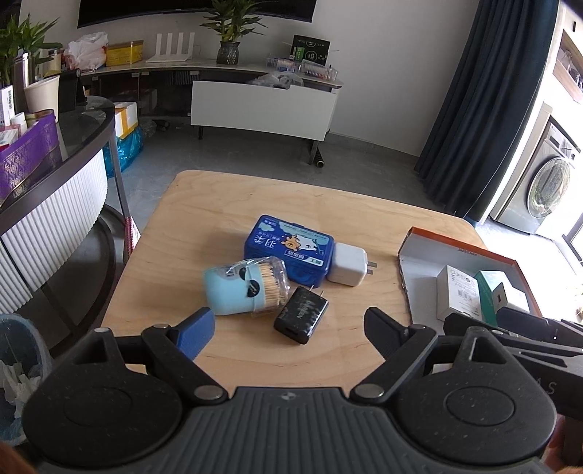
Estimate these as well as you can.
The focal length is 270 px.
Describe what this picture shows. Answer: A black gripper reaches over a light wooden table holding a blue box, a white plug-like item, a small black item and a clear-wrapped package, with a white-lined tray of boxes on the right and a washing machine in the background.
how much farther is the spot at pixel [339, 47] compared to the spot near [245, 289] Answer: 80.4cm
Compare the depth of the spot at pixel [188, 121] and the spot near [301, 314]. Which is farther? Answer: the spot at pixel [188, 121]
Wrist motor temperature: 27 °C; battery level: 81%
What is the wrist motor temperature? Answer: The wrist motor temperature is 27 °C.
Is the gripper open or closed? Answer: Open
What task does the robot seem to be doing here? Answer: Sorting items on a table
